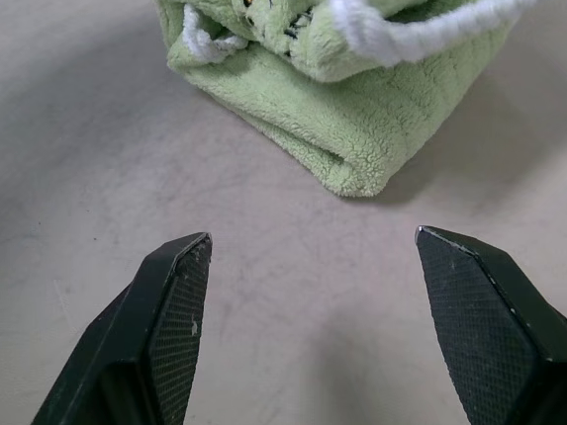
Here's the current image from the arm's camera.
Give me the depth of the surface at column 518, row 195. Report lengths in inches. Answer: 6
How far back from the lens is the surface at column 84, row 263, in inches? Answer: 6
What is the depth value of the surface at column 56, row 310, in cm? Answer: 14
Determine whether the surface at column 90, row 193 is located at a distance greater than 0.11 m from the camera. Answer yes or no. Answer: Yes
